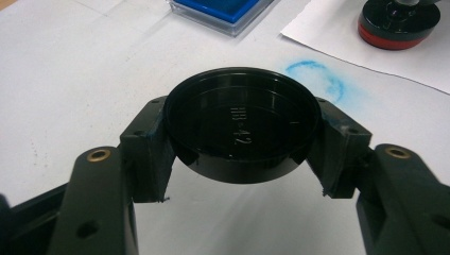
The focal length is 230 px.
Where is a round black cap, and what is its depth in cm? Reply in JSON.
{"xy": [241, 124], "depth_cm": 10.2}
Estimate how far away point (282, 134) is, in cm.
9.7
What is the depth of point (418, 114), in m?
0.152
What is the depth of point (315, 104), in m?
0.093
